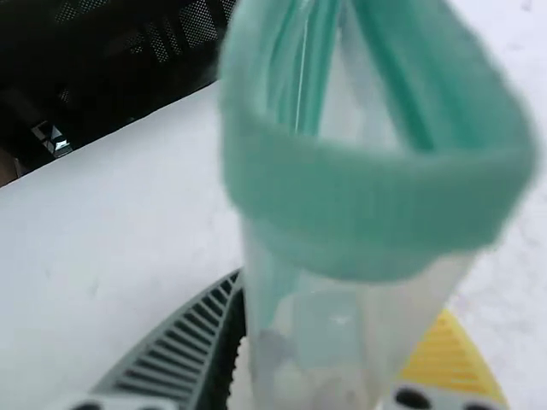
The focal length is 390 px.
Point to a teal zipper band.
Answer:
[368,223]

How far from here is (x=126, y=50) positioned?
0.528m

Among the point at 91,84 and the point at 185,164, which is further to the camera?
the point at 91,84

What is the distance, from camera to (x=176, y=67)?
1.898 ft

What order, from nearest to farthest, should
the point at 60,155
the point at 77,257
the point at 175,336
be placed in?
the point at 175,336, the point at 77,257, the point at 60,155

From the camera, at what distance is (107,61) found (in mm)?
527

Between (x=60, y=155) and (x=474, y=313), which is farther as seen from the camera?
(x=60, y=155)

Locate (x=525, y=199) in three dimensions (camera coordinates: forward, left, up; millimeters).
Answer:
(256, -166, 4)

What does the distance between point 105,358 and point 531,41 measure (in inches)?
18.67

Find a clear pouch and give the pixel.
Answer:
(342, 298)

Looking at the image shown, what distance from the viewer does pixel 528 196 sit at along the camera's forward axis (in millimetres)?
258

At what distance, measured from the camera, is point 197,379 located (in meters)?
0.087

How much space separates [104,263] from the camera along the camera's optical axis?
31.5 cm

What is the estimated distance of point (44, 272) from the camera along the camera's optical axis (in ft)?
1.058

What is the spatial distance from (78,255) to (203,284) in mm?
125

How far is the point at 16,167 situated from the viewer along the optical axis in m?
1.206

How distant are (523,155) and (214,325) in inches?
10.25

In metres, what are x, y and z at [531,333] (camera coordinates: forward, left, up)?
(0.209, -0.140, -0.069)

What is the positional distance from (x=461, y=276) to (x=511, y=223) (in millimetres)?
57
